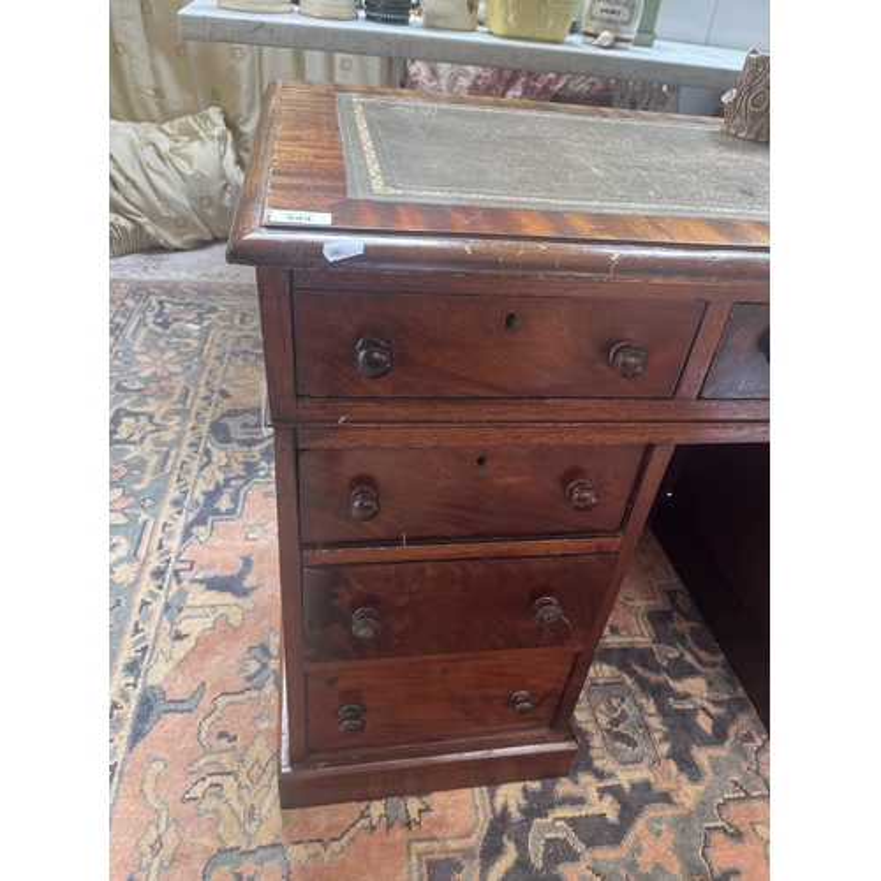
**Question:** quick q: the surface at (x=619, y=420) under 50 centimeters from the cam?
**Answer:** no

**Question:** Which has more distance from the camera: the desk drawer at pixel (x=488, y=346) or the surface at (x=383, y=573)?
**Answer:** surface at (x=383, y=573)

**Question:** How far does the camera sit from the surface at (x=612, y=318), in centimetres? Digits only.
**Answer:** 93.4

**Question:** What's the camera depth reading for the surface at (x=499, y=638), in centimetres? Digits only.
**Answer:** 120.8

